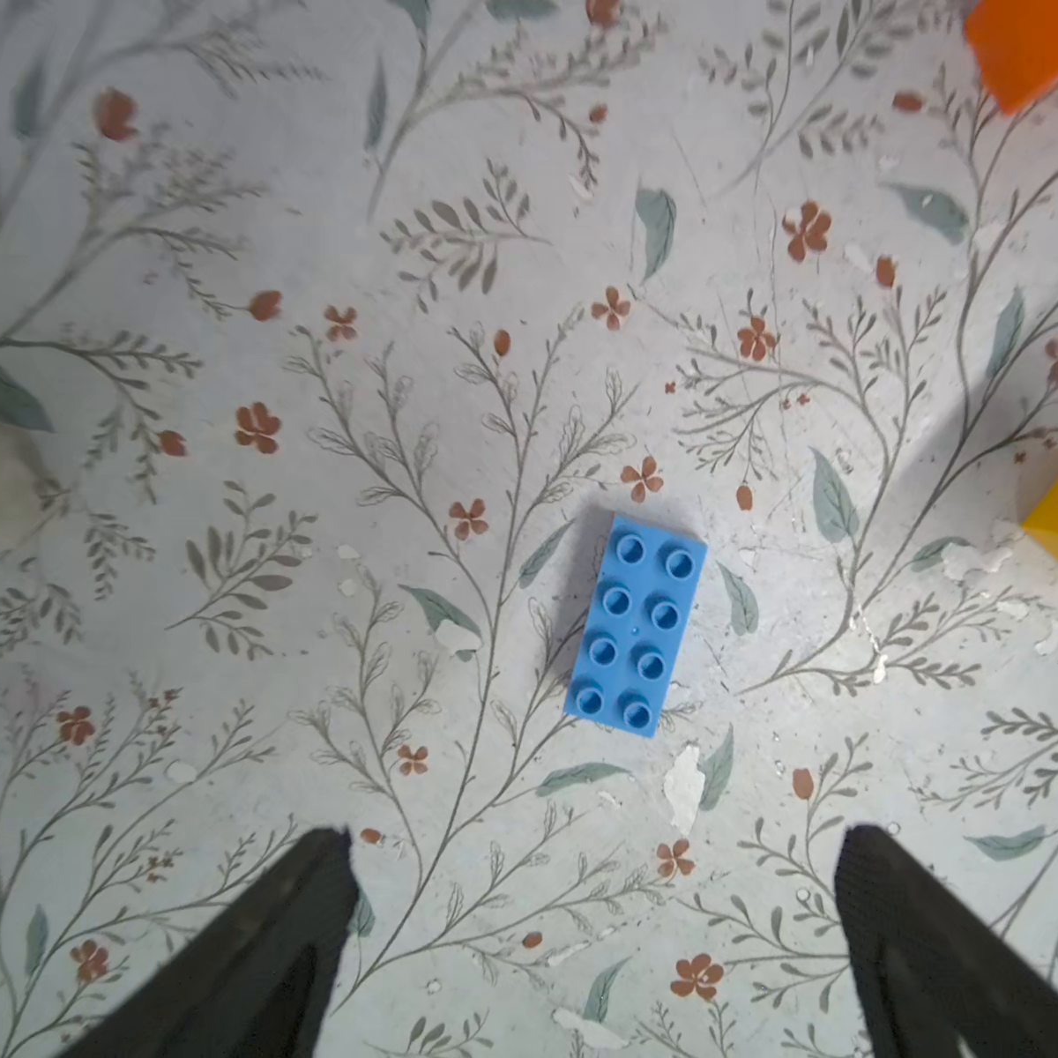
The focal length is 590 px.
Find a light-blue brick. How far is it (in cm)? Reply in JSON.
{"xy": [635, 623], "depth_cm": 19.3}
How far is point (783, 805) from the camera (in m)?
0.214
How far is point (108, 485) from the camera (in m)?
0.206
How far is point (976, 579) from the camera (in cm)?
20.2
